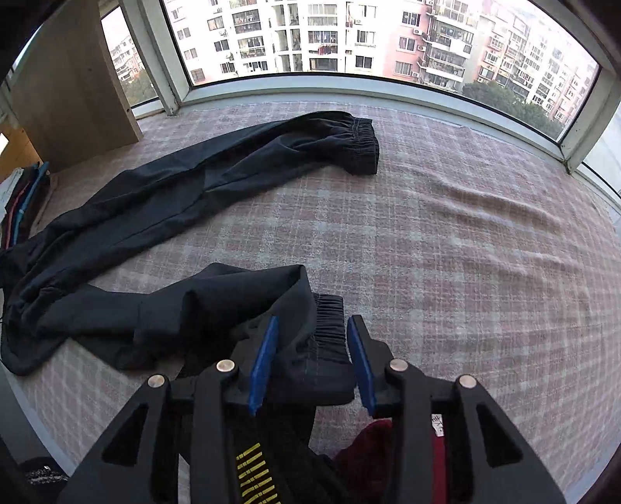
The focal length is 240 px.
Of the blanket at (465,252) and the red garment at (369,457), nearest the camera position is the red garment.
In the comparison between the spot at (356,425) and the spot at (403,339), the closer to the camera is the spot at (356,425).
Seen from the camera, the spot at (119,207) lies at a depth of 0.24m.
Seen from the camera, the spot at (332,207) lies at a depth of 0.24m.
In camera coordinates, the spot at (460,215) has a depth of 0.23m.
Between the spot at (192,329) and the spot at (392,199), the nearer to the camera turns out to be the spot at (192,329).
